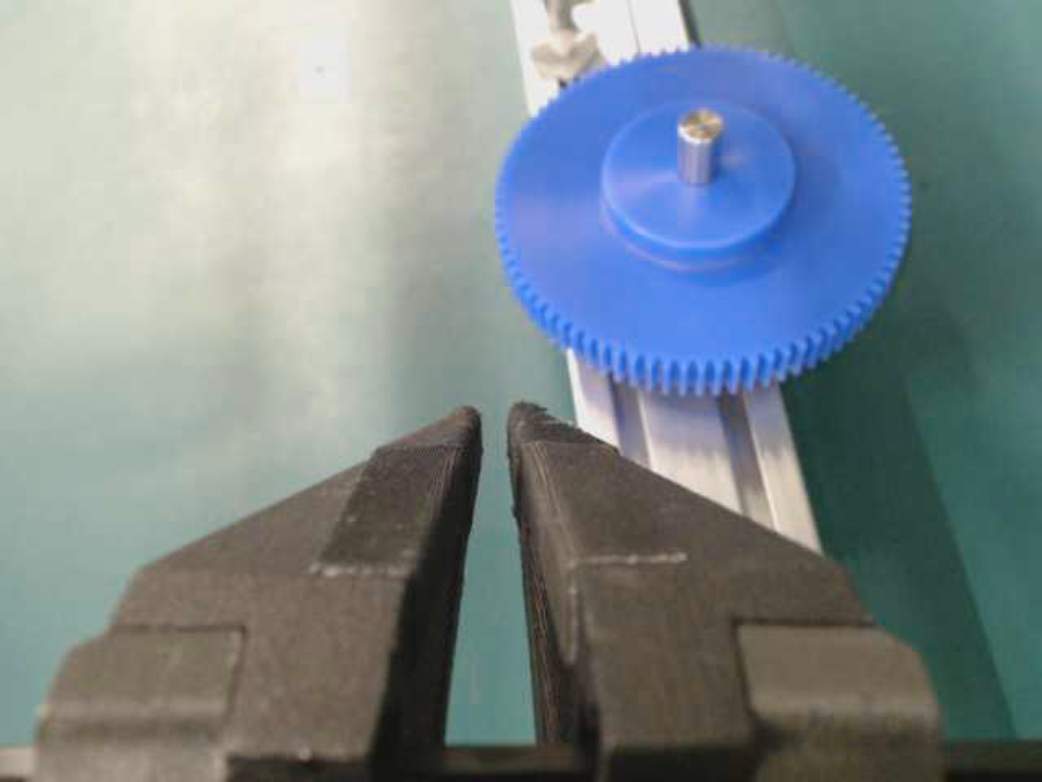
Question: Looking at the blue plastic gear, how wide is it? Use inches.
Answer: 4.6

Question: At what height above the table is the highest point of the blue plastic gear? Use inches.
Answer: 2.4

